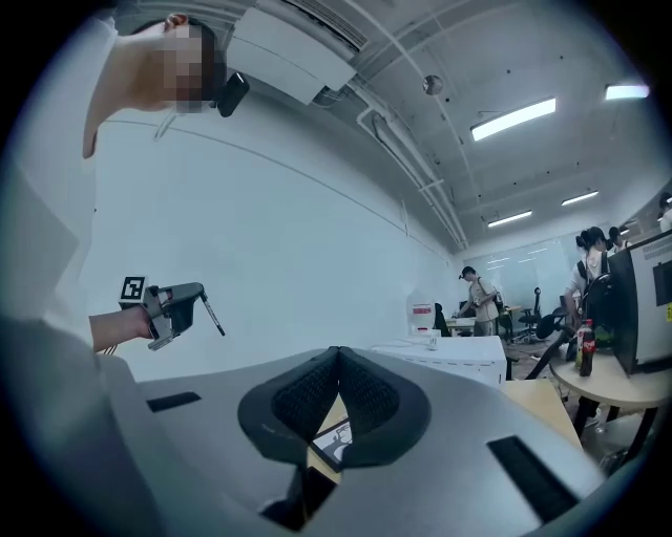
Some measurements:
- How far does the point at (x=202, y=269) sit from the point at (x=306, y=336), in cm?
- The distance is about 64.6 cm.
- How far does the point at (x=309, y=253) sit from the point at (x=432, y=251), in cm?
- The distance is about 285.8 cm.
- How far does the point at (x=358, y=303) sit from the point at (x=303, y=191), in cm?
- The distance is about 93.9 cm.
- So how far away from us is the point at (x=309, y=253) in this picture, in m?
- 1.005 m.
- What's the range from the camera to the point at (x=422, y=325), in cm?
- Estimated at 159.0 cm.
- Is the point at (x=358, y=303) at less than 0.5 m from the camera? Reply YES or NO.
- NO.
